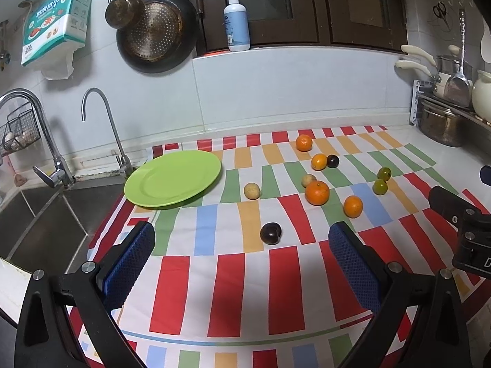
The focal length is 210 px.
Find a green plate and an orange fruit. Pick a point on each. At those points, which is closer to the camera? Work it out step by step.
Green plate: pixel (172, 178), depth ≈ 44.8 cm
Orange fruit: pixel (317, 192), depth ≈ 31.2 cm
Depths: 31.2 < 44.8
Answer: orange fruit
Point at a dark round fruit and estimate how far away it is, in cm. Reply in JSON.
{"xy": [271, 232], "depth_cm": 26.0}
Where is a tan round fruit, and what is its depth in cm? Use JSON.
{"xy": [252, 192], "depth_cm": 35.2}
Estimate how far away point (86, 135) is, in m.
0.557
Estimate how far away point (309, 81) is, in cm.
53.0
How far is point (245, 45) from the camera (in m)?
0.489
